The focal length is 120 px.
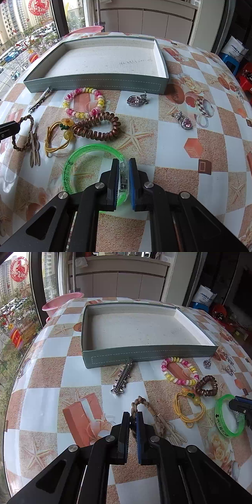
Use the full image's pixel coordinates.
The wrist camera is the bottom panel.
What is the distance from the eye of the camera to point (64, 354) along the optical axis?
0.198 meters

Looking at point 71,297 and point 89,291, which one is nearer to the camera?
point 71,297

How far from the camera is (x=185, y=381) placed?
0.578 ft

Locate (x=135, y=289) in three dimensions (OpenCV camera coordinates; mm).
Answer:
(97, -1105, 1193)

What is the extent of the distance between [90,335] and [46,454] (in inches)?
9.02

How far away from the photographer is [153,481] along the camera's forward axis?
96 millimetres

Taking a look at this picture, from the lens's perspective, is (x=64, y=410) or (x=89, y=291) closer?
(x=64, y=410)

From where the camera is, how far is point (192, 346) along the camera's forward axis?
0.645ft

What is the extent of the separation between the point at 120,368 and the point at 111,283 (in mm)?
1445

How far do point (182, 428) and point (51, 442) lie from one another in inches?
6.76

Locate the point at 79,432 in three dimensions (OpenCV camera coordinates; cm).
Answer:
(-5.7, 6.5, 12.5)

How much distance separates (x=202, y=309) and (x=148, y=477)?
1.978 m

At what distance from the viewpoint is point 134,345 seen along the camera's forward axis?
22.5cm

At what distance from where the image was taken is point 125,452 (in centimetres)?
6.4

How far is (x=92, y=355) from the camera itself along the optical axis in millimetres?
164

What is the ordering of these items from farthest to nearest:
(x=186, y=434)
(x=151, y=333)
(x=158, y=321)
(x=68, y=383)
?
(x=158, y=321) → (x=151, y=333) → (x=68, y=383) → (x=186, y=434)

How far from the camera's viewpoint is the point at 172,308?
1.085 feet

